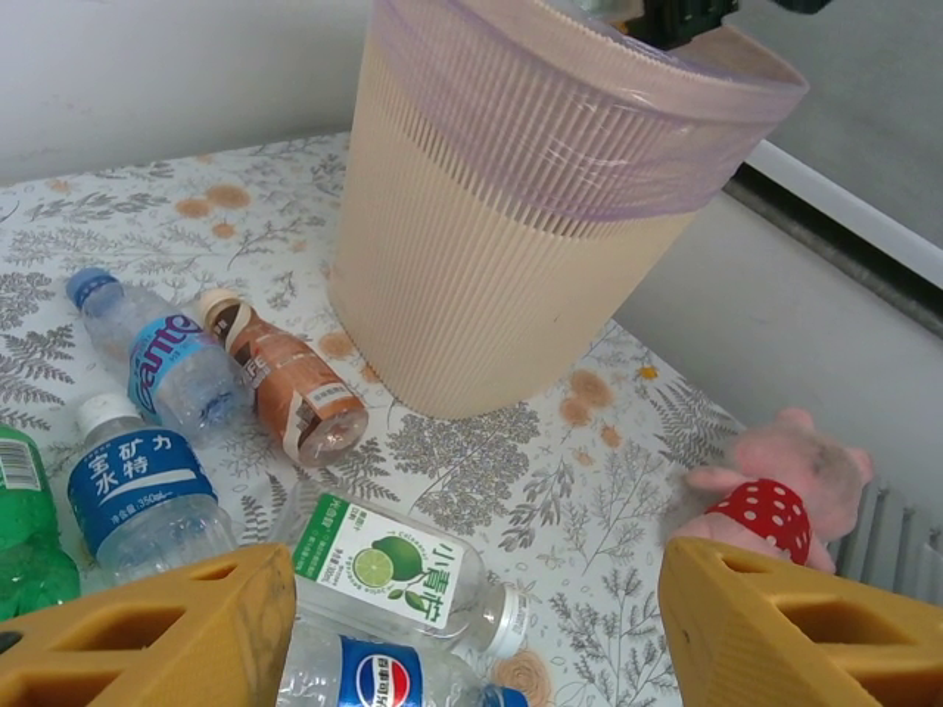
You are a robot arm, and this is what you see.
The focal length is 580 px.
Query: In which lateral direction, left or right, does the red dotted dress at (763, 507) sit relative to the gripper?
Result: right
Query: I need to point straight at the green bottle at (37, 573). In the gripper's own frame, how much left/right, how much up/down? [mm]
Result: left by 199, down by 132
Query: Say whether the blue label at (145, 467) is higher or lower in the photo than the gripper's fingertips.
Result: higher
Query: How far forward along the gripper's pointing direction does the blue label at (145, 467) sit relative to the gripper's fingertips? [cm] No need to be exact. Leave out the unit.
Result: 17
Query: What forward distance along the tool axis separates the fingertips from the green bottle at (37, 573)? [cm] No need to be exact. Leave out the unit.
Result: 12
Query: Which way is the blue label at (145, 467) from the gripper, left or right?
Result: left
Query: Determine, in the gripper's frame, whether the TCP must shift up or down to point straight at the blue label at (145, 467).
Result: down
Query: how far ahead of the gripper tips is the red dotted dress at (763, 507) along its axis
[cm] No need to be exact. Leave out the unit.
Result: 28
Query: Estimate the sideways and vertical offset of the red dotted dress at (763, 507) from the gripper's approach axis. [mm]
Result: right by 220, down by 218
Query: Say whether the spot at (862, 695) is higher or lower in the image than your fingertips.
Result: lower
